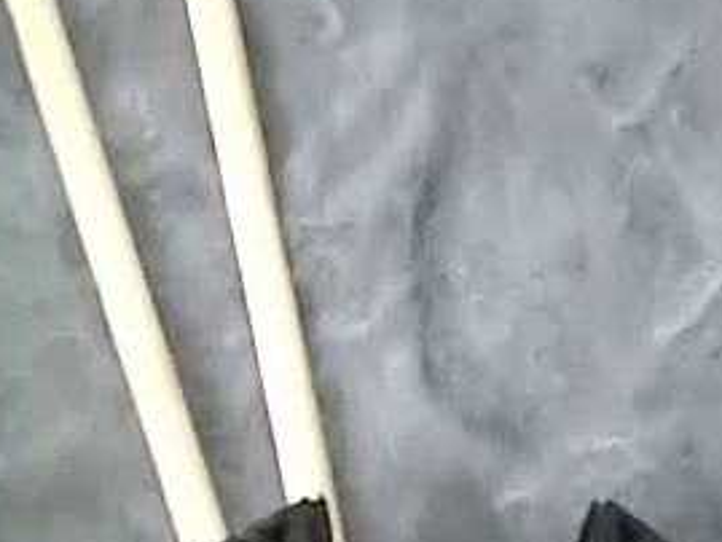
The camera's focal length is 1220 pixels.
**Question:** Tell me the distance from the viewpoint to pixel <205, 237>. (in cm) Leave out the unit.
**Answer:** 15.2

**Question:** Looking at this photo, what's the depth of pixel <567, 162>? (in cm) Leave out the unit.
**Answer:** 15.4

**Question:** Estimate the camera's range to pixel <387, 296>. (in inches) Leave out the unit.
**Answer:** 6.0

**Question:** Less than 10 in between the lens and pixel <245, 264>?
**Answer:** Yes

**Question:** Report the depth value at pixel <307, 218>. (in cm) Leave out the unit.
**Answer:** 15.2

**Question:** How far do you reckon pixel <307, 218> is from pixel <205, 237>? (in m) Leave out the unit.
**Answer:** 0.013

